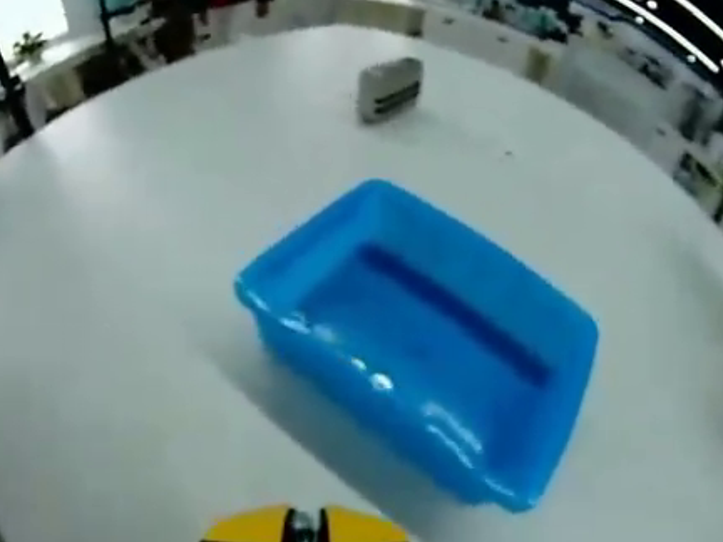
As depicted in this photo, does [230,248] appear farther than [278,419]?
Yes

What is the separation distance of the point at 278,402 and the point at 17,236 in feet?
1.104

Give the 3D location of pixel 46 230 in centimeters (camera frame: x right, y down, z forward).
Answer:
(-30.2, -5.8, 24.6)

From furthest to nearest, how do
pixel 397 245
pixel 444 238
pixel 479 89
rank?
pixel 479 89 > pixel 397 245 > pixel 444 238

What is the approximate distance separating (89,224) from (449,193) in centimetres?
33.3

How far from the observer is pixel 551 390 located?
0.183 metres

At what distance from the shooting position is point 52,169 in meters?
0.319

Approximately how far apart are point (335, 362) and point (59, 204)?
34.8 cm

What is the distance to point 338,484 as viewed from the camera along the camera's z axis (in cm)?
15.2

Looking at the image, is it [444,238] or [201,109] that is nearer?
[444,238]

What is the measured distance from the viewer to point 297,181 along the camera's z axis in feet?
1.005

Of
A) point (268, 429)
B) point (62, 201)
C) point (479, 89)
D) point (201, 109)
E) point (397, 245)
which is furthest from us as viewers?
point (479, 89)

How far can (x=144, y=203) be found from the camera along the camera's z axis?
274 millimetres

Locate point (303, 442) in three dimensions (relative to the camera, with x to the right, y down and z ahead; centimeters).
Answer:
(-2.8, 8.7, 16.3)

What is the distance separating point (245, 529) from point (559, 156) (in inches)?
21.74

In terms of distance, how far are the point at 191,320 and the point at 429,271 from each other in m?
0.157

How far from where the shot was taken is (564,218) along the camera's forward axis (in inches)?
13.23

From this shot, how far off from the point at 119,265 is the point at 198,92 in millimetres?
364

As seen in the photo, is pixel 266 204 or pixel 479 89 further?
pixel 479 89

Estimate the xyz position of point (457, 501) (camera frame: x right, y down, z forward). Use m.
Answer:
(0.055, 0.115, 0.152)

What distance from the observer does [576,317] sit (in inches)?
7.06

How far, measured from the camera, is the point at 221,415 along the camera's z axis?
16.6 centimetres

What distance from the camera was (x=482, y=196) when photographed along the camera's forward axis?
0.329m
